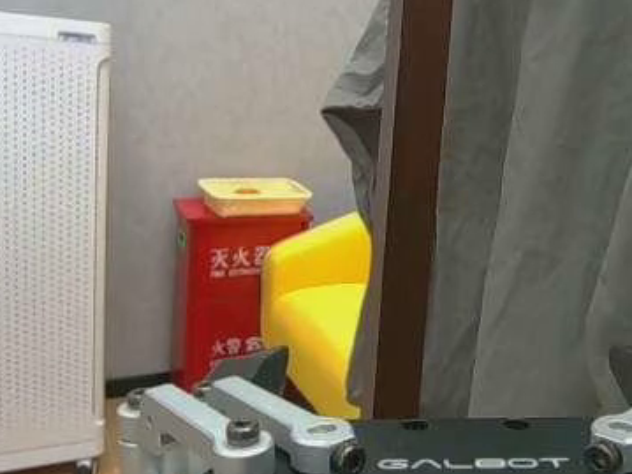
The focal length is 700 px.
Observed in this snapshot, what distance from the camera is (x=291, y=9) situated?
203.5 centimetres

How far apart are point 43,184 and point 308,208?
830mm

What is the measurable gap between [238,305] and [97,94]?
692mm

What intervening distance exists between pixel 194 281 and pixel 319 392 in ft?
1.58

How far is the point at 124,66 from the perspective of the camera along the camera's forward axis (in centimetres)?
191.6

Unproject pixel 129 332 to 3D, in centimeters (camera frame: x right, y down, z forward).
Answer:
(-52.5, 27.0, 209.2)

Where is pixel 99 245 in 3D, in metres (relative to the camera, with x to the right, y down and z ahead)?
(-0.493, 0.018, 1.689)

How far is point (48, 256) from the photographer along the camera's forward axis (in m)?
1.65

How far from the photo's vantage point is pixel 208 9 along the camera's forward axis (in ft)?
6.41

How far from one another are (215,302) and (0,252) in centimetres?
55.5

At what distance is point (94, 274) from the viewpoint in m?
1.70

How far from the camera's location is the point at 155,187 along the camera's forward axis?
2.02 metres

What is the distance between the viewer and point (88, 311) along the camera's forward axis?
67.51 inches

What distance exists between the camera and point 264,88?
206.4 cm

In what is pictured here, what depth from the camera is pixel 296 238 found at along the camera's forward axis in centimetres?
196.6

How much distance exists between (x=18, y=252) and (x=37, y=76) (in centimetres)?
38.8

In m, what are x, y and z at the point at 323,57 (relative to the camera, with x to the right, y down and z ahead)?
(0.023, -0.546, 2.103)

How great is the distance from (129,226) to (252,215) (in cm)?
35.6
